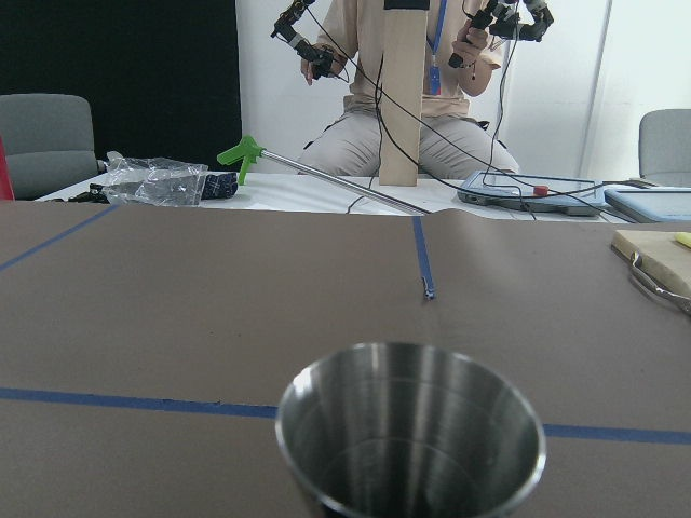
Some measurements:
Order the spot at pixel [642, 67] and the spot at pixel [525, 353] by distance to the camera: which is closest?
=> The spot at pixel [525, 353]
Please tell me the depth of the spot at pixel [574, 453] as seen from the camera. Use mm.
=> About 263 mm
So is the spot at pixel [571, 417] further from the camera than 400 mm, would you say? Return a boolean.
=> False
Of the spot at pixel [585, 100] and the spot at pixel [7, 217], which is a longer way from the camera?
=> The spot at pixel [585, 100]
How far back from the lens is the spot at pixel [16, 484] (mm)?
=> About 239 mm
